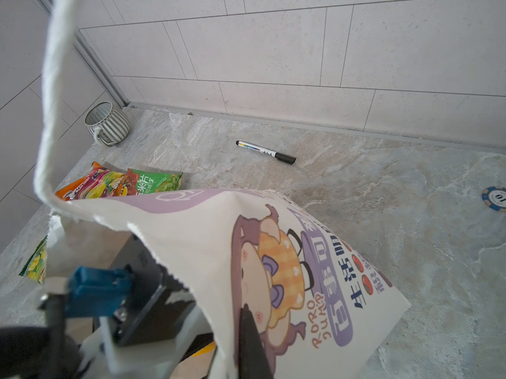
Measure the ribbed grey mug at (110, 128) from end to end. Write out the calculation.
Physical span: about 11.7 cm
Endpoints: (96, 104), (118, 142)
Span in pixels = sqrt((118 - 96)^2 + (142 - 104)^2) = 44 px
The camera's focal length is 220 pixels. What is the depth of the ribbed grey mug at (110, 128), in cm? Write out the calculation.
Depth = focal length * physical span / span in pixels = 220 * 11.7 / 44 = 58.5 cm
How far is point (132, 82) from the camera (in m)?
0.660
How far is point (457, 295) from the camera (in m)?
0.282
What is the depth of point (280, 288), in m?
0.120
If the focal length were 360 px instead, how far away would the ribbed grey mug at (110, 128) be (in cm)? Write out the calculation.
Depth = focal length * physical span / span in pixels = 360 * 11.7 / 44 = 95.7 cm
